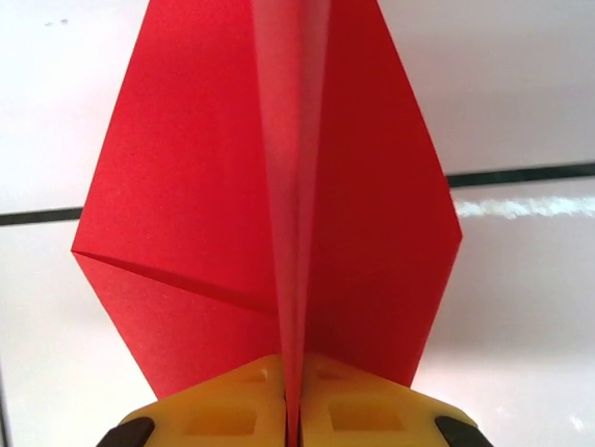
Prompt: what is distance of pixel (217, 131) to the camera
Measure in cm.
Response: 9.2 centimetres

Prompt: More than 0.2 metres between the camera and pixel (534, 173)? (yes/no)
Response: no

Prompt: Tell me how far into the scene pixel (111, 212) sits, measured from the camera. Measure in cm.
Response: 9.2 centimetres

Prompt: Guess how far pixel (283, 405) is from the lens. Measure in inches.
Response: 2.6 inches

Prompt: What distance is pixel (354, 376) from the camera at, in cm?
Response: 7.7 centimetres

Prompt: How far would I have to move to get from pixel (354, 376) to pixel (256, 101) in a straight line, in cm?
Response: 6.1 centimetres

